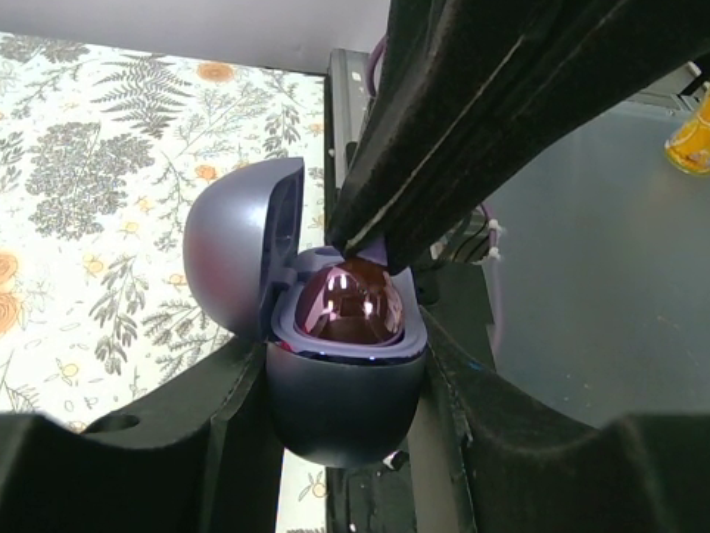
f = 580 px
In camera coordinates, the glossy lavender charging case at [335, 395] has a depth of 9.1 centimetres.
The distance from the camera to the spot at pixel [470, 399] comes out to 8.6 centimetres.
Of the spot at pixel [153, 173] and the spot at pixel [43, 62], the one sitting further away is the spot at pixel [43, 62].
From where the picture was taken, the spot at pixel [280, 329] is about 9.8 centimetres away.
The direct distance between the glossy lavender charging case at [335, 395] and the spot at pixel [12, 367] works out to 35.6 centimetres.
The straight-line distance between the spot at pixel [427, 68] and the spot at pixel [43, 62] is 64.7 centimetres.
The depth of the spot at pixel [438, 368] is 10.0 centimetres.
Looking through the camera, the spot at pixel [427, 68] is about 7.3 centimetres away.
